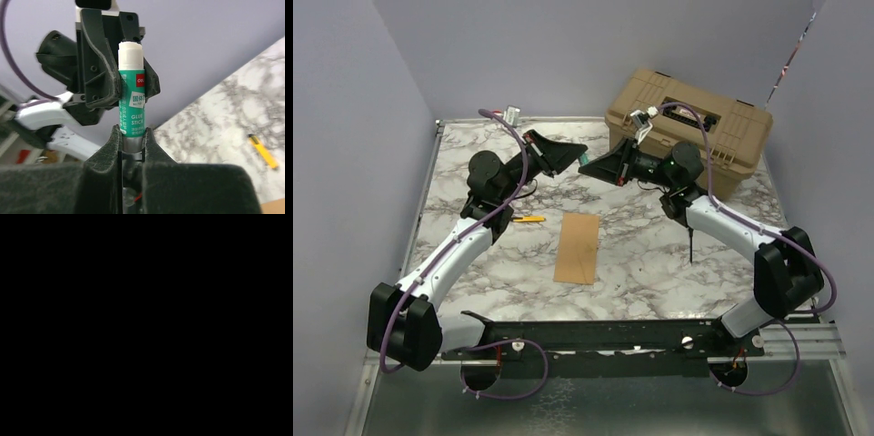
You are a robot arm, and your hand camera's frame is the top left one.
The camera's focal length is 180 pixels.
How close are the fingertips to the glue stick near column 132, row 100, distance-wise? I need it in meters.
Estimated at 0.040 meters.

